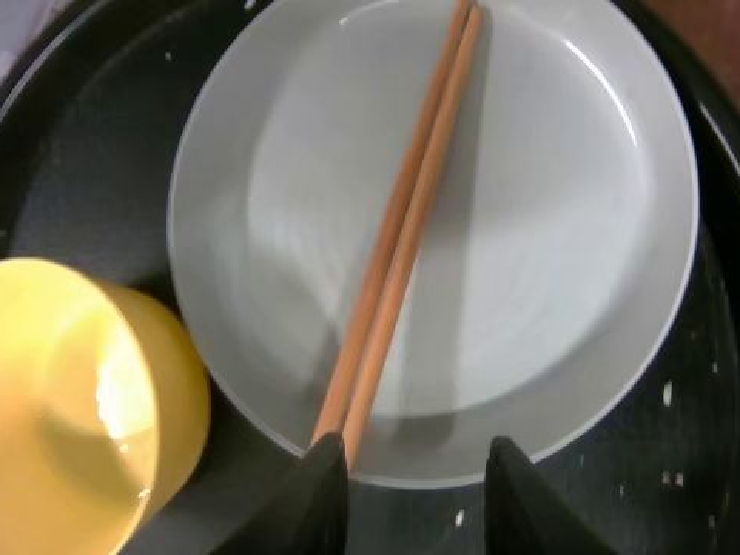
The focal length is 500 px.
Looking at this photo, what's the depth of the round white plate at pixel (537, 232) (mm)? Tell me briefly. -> About 173 mm from the camera.
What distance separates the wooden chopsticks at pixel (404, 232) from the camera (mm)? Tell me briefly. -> The depth is 174 mm.
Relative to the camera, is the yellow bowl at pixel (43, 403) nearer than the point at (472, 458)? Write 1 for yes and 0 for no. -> 0
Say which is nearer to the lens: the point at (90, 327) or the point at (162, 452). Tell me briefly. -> The point at (162, 452) is nearer.
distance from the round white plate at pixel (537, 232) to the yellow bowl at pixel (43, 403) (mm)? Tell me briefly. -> Just about 232 mm.
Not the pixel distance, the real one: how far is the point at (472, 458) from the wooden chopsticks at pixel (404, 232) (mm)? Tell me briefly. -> It's about 80 mm.
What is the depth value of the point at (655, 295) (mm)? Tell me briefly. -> About 145 mm from the camera.
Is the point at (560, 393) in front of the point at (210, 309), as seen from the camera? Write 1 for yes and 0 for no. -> 1
